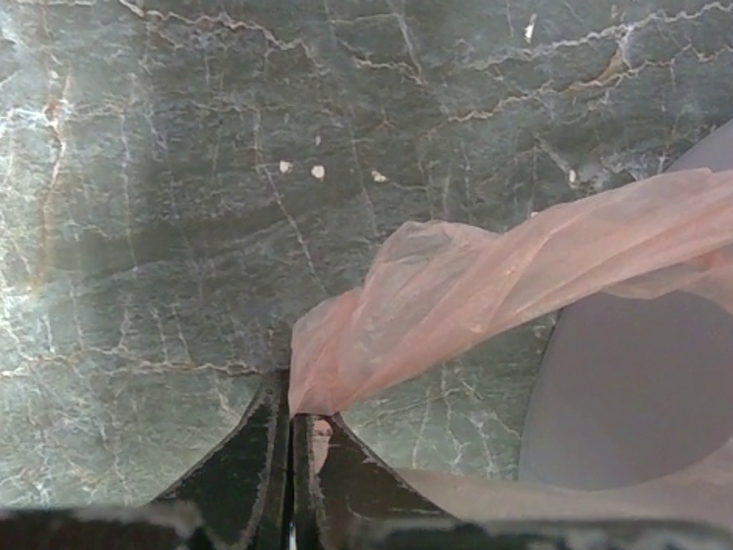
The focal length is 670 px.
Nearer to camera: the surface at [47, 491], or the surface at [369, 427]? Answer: the surface at [47, 491]
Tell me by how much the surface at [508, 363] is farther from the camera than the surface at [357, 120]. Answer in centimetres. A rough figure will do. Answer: about 3cm
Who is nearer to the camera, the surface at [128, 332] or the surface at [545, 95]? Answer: the surface at [128, 332]
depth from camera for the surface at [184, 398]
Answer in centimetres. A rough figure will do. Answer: about 14cm
